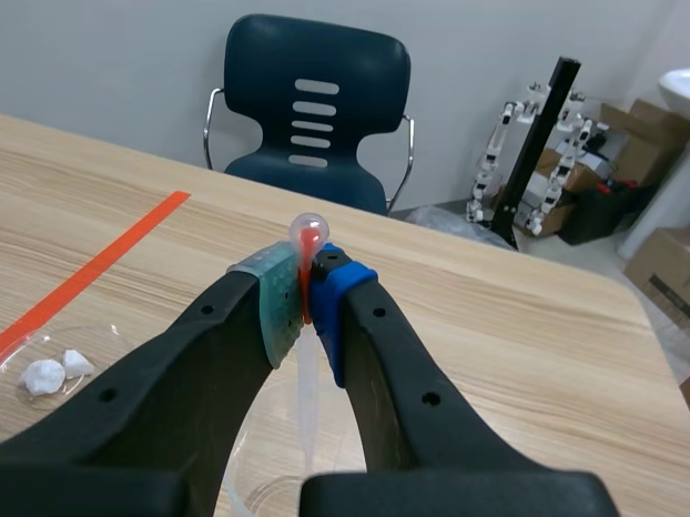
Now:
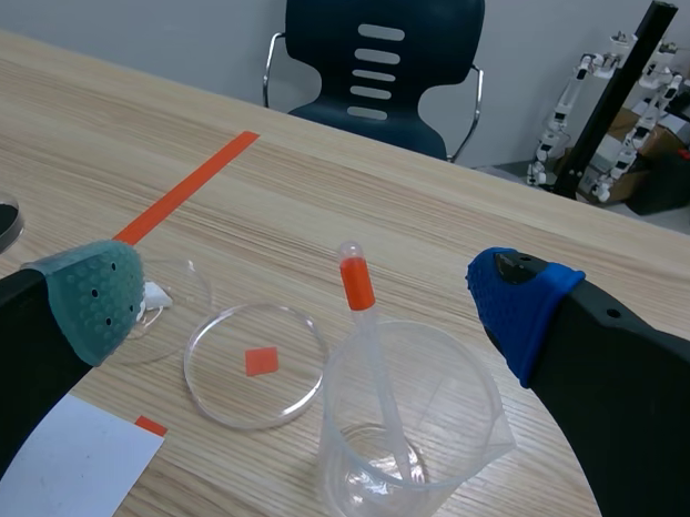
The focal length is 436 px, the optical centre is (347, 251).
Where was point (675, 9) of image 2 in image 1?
[578, 64]
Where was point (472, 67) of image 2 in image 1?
[403, 117]
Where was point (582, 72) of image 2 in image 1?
[507, 118]
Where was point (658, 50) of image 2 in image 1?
[569, 99]
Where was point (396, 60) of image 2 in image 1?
[333, 112]
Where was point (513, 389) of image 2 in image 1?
hidden
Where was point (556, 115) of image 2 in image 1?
[487, 157]
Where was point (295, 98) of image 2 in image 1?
[238, 148]
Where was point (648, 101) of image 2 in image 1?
[567, 142]
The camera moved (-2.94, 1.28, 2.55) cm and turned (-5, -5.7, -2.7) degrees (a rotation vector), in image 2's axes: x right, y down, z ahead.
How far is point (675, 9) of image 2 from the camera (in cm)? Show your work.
Match in image 1: (578, 64)
Lens distortion: small
Corrected for the turn = (578, 64) rotated by (5, 5.7, 2.7) degrees = (659, 17)
Shift in x = 659 - 675 = -16 px
Pixels from centre = 659 - 347 = 312 px
Depth = (focal length × move right - pixels from centre × move ahead) / shift = (436 × (-2.94) - 312 × 2.55) / (-16) = (-1281.84 - 795.6) / (-16) = -2077.44 / (-16) = 129.8 cm
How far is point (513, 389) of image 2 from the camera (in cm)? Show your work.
Match in image 1: hidden, so can't triangulate
Estimated depth ≈ 30.0 cm
